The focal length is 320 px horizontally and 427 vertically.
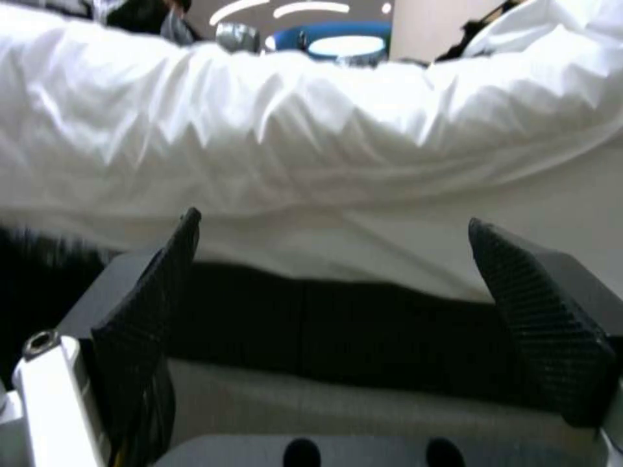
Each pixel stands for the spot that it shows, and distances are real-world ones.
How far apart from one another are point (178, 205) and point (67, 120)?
0.158 m

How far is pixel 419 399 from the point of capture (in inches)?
18.79

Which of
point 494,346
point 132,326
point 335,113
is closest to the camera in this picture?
point 132,326

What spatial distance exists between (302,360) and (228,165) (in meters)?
0.241

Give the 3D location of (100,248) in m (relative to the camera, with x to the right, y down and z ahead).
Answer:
(-0.295, 0.012, 0.439)

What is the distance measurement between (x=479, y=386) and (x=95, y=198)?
57.6 cm

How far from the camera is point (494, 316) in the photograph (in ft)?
1.488

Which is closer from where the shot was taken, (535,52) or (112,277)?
(112,277)

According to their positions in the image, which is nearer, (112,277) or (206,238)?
(112,277)

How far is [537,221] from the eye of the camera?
0.415 metres

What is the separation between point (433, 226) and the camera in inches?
15.85

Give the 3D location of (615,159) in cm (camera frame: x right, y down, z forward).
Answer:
(40.7, -7.8, 41.6)

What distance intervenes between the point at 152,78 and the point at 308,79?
0.185 m

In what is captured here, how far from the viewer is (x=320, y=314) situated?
1.489 feet

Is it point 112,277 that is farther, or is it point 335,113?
point 335,113

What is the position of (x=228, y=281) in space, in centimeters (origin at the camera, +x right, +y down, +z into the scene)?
(-11.6, 4.8, 44.3)

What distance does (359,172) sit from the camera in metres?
0.381

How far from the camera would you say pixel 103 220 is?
0.406 meters

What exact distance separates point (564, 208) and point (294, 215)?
1.181ft

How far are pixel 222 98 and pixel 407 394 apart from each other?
0.406 meters

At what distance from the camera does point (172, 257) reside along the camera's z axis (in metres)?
0.103

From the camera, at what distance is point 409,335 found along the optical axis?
0.464m

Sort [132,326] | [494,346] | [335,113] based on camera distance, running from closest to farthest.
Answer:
[132,326], [335,113], [494,346]
